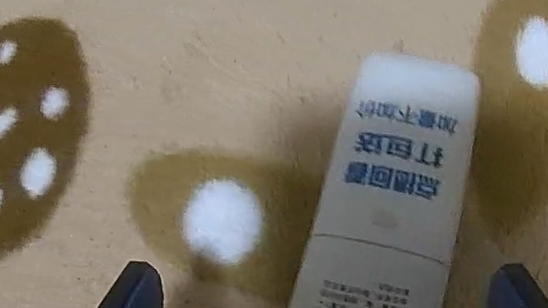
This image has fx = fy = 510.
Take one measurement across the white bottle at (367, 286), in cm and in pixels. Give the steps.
Physical span ≈ 3.9 cm
Opposite edges: (301, 267), (440, 307)
Span in the image = √((440 − 301)² + (307 − 267)²) = 145 px
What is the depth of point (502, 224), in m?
0.145
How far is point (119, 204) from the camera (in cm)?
16.4
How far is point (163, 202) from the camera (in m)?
0.163
